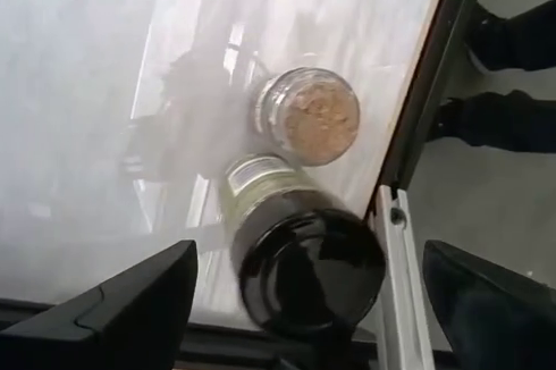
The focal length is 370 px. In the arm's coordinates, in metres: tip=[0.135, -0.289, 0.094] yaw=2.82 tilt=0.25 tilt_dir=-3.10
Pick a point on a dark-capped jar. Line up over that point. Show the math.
Dark-capped jar: pixel (305, 266)
Spot straight below the gripper: (314, 259)
Gap right in the picture ~ -0.004 m
Gap up in the picture ~ 0.001 m
Picture right, in the arm's axes = (cos(yaw), sin(yaw)) = (cos(2.82), sin(2.82)) = (-0.949, 0.316)
Picture up, in the arm's axes = (-sin(yaw), cos(yaw)) = (-0.316, -0.949)
Move = gap right * picture right + gap up * picture up = -0.004 * (-0.949, 0.316) + 0.001 * (-0.316, -0.949) = (0.003, -0.002) m
Target = tip + move = (0.135, -0.289) + (0.003, -0.002) = (0.138, -0.291) m
Length of the move = sqrt(0.003**2 + (-0.002)**2) = 0.004 m
Lined up before the move (within 0.02 m)? 0.004 < 0.02, so yes
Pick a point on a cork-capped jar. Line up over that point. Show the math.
Cork-capped jar: pixel (305, 99)
Spot straight below the gripper: (314, 259)
Gap right in the picture ~ 0.009 m (as if seen from straight overhead; perspective puts the point's pixel left of the landing spot)
Gap up in the picture ~ 0.046 m
Picture right, in the arm's axes = (cos(yaw), sin(yaw)) = (cos(2.82), sin(2.82)) = (-0.949, 0.316)
Picture up, in the arm's axes = (-sin(yaw), cos(yaw)) = (-0.316, -0.949)
Move = gap right * picture right + gap up * picture up = 0.009 * (-0.949, 0.316) + 0.046 * (-0.316, -0.949) = (-0.023, -0.041) m
Target = tip + move = (0.135, -0.289) + (-0.023, -0.041) = (0.112, -0.330) m
Length of the move = sqrt((-0.023)**2 + (-0.041)**2) = 0.047 m
Lined up before the move (within 0.02 m)? 0.047 >= 0.02, so no
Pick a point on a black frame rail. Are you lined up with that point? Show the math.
Black frame rail: pixel (411, 124)
Spot straight below the gripper: (314, 259)
Gap right in the picture ~ 0.093 m
Gap up in the picture ~ 0.031 m
Picture right, in the arm's axes = (cos(yaw), sin(yaw)) = (cos(2.82), sin(2.82)) = (-0.949, 0.316)
Picture up, in the arm's axes = (-sin(yaw), cos(yaw)) = (-0.316, -0.949)
Move = gap right * picture right + gap up * picture up = 0.093 * (-0.949, 0.316) + 0.031 * (-0.316, -0.949) = (-0.098, 0.000) m
Target = tip + move = (0.135, -0.289) + (-0.098, 0.000) = (0.037, -0.289) m
Length of the move = sqrt((-0.098)**2 + 0.000**2) = 0.098 m
Lined up (within 0.02 m)? 0.098 >= 0.02, so no
